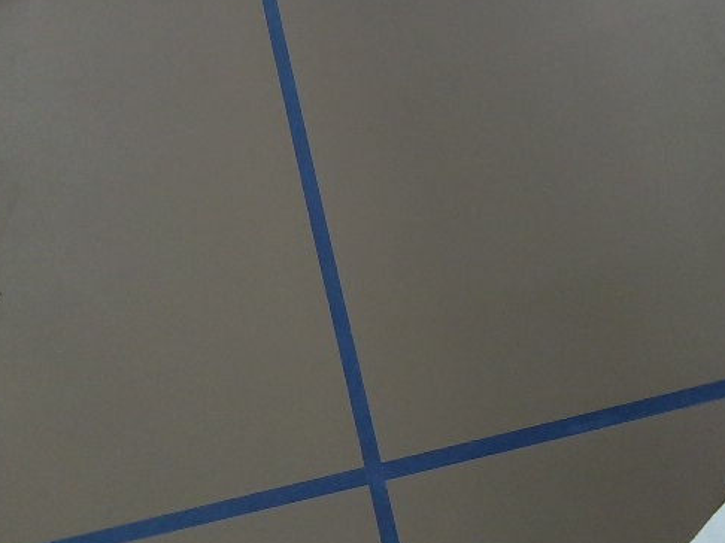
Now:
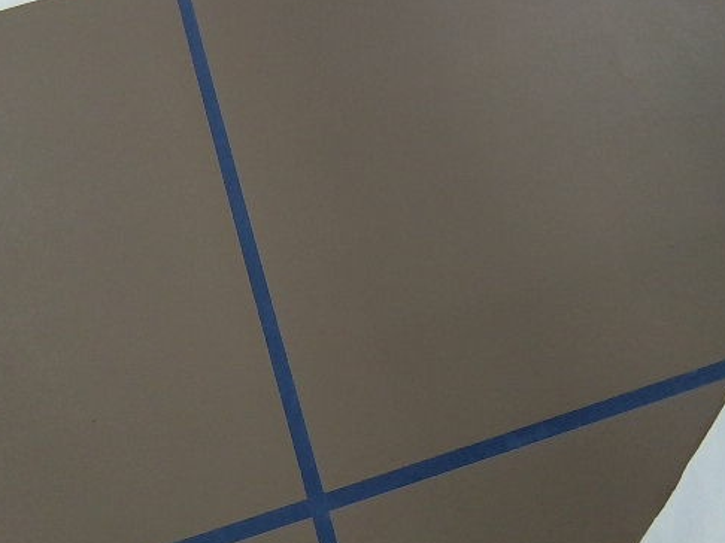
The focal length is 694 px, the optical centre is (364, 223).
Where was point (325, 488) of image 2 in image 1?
[383, 458]
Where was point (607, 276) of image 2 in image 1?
[685, 266]
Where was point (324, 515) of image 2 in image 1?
[380, 484]
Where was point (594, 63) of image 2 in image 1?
[688, 37]
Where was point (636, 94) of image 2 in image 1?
out of view
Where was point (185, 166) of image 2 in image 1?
[254, 124]
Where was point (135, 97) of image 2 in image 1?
[205, 49]
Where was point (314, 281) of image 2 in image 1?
[380, 250]
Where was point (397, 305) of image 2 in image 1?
[464, 281]
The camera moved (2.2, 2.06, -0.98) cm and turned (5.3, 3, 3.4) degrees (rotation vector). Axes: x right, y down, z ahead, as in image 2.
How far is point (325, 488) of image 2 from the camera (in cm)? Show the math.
Same point in image 1: (383, 458)
Lens distortion: small
Without the rotation = (383, 458) rotated by (-5.3, -3, -3.4) degrees = (363, 531)
Parallax in y = 531 - 488 = 43 px
Pixels from centre = 531 - 223 = 308 px
Depth = (focal length * move down - pixels from centre * move ahead) / parallax = (694 * 2.06 - 308 * (-0.98)) / 43 = (1429.64 - (-301.84)) / 43 = 1731.48 / 43 = 40.3 cm
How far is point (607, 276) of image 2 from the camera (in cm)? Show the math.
Same point in image 1: (685, 266)
Lens distortion: small
Without the rotation = (685, 266) rotated by (-5.3, -3, -3.4) degrees = (648, 311)
Parallax in x = 648 - 607 = 41 px
Pixels from centre = 648 - 364 = 284 px
Depth = (focal length * move right - pixels from centre * move ahead) / parallax = (694 * 2.2 - 284 * (-0.98)) / 41 = (1526.8 - (-278.32)) / 41 = 1805.12 / 41 = 44.0 cm
